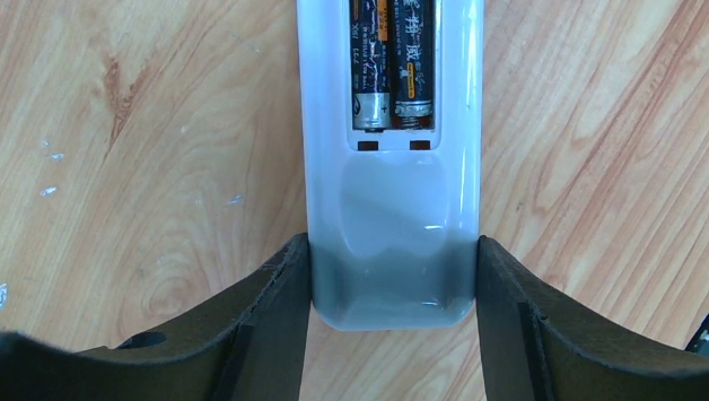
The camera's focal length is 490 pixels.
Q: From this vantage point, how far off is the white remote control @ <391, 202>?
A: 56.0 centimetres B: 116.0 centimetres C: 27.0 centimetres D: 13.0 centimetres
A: D
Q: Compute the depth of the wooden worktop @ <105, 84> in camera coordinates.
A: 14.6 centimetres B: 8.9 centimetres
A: A
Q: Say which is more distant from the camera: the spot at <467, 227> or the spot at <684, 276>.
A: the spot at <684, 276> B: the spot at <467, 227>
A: A
